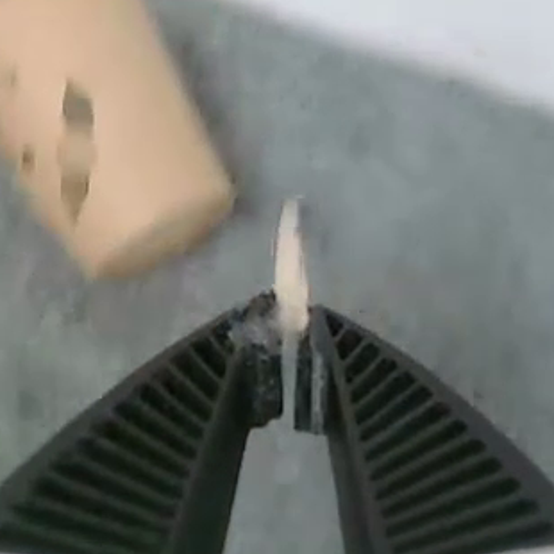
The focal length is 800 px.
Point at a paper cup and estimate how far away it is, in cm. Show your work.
Pixel: (50, 52)
Endpoints: (1, 154), (173, 68)
Size in pixels = sqrt((173 - 1)^2 + (154 - 68)^2) = 192 px
Physical size ≈ 5.9 cm
Distance = focal length * physical size / size in pixels = 800 * 5.9 / 192 = 24.6 cm
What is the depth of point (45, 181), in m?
0.24
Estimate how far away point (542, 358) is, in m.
0.31
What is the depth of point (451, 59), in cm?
37.2
